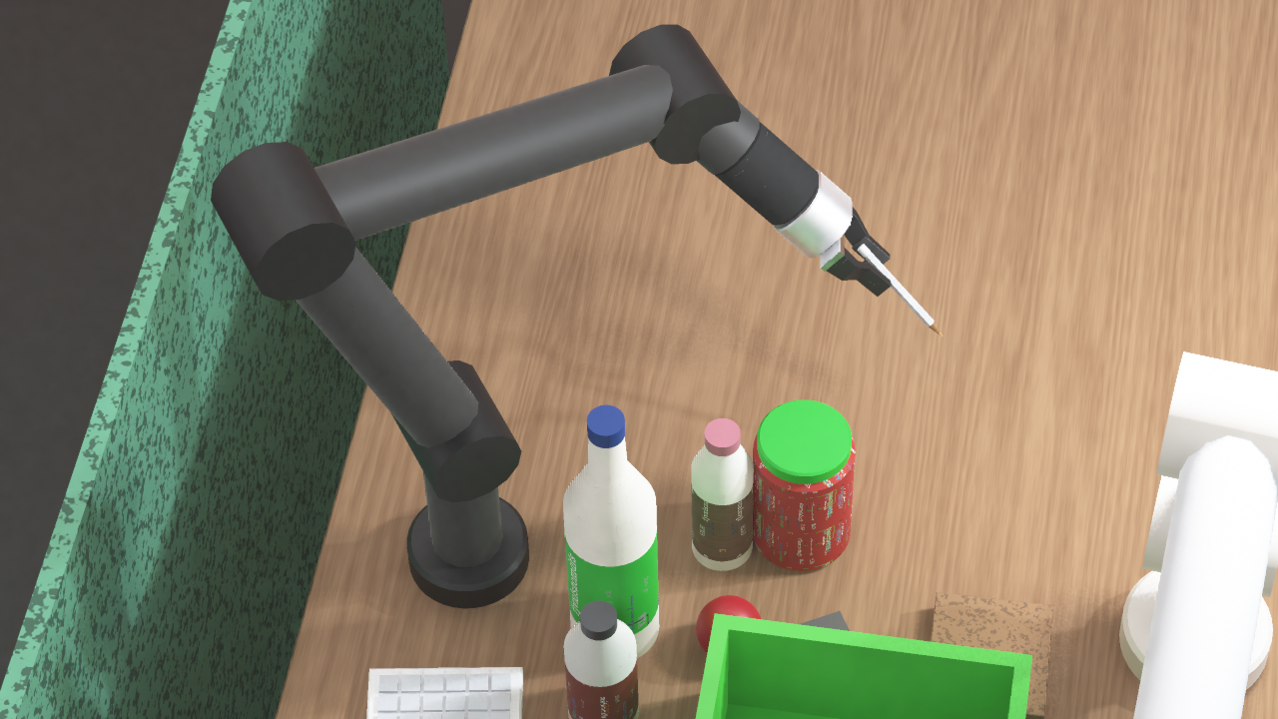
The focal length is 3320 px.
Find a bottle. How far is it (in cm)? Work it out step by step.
Position in the image: (722, 498)
Edge pixels: (692, 494), (753, 494)
Apparent size = 753 - 692 = 61 px
True size ~ 5.1 cm
Depth = focal length * true size / apparent size = 3320 * 5.1 / 61 = 277.6 cm
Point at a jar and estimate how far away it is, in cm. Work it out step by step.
Position in the image: (803, 485)
Edge pixels: (754, 485), (853, 485)
Apparent size = 853 - 754 = 99 px
True size ~ 8.3 cm
Depth = focal length * true size / apparent size = 3320 * 8.3 / 99 = 278.3 cm
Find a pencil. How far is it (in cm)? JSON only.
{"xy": [900, 290], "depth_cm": 286.6}
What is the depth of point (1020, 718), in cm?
265.1
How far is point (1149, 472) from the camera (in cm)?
293.8
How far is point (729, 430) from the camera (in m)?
2.77
